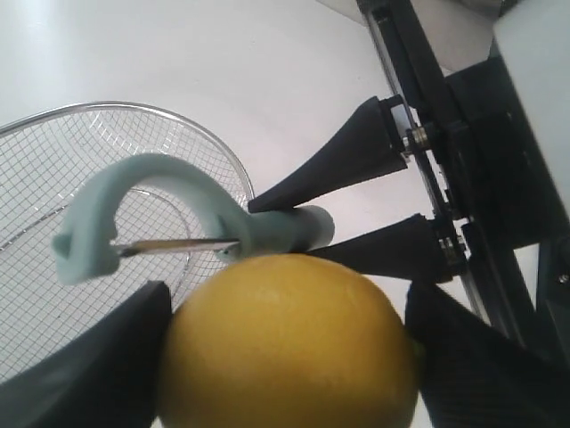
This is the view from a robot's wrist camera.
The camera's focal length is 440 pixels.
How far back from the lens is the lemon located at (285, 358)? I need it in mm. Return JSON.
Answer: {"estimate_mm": 85}
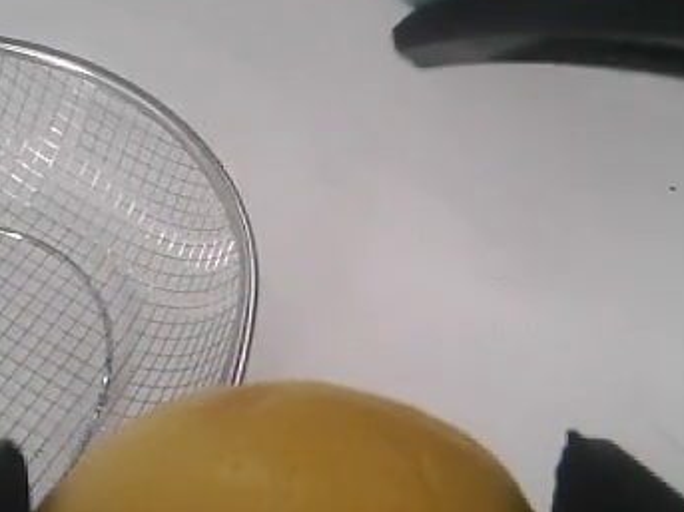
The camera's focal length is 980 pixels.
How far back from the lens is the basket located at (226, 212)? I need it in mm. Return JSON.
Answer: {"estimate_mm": 345}
